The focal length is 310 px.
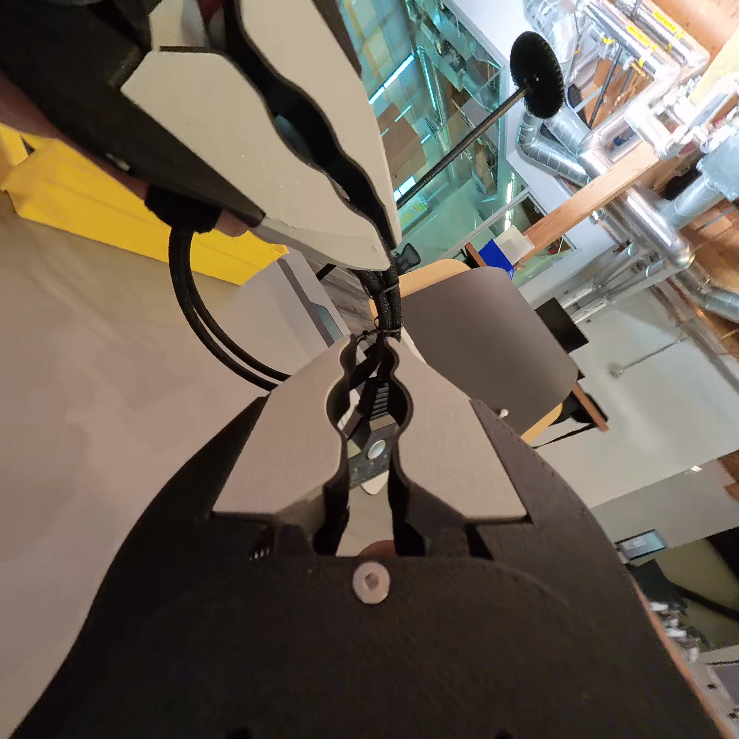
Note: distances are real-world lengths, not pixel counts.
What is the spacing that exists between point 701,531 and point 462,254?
5.624 metres

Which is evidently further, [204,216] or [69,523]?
[69,523]

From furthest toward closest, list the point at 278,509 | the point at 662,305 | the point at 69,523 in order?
the point at 662,305, the point at 69,523, the point at 278,509

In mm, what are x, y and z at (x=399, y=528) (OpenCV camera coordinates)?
(38, 199, 389)

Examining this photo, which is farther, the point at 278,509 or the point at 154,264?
the point at 154,264

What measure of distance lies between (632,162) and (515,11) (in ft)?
5.410

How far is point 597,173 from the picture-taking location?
2594 mm

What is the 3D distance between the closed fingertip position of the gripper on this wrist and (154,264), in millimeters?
379

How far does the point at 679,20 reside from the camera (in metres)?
2.308

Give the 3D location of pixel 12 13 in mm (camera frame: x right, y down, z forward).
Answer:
(-75, -75, 65)

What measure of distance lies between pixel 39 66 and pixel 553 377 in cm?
65.5

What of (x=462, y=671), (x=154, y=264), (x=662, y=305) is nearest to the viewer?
(x=462, y=671)

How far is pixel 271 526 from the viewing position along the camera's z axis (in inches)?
2.44

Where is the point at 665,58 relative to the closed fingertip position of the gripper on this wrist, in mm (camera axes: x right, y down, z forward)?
(1949, -2037, 1891)

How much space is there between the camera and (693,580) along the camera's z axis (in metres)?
4.573

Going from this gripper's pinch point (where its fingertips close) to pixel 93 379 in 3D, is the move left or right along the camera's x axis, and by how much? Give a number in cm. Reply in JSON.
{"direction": "left", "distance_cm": 22.8}

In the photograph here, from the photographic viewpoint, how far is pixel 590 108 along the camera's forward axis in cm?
315.4

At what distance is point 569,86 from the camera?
9.745ft

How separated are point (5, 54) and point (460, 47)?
5429 millimetres

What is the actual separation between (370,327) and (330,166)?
367.7 cm

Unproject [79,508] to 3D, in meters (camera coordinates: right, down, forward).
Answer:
(-0.190, 0.091, 0.203)

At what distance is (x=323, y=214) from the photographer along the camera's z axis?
0.108 m

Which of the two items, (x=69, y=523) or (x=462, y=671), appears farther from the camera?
(x=69, y=523)

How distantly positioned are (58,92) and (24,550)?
0.758 feet

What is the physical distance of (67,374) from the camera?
0.243 meters

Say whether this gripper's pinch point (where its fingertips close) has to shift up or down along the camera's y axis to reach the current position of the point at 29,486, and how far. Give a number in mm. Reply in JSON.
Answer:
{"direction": "down", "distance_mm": 87}

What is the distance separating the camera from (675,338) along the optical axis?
3.742 metres
